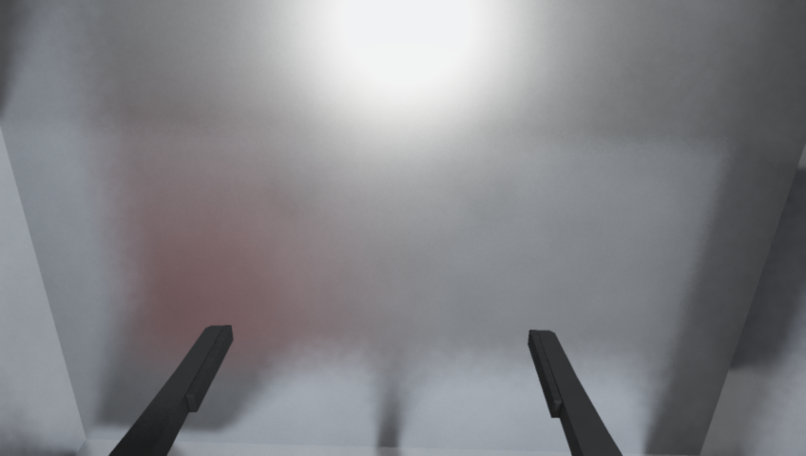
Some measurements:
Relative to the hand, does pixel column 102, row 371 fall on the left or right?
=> Left.
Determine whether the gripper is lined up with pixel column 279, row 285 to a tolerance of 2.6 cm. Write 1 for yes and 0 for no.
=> 0
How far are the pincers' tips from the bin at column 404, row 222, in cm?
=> 4.8 cm.
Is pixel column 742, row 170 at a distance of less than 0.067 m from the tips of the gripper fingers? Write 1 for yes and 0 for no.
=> 0
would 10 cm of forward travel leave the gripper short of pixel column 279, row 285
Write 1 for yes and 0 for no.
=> 0
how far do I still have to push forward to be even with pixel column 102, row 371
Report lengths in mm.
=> 46 mm.
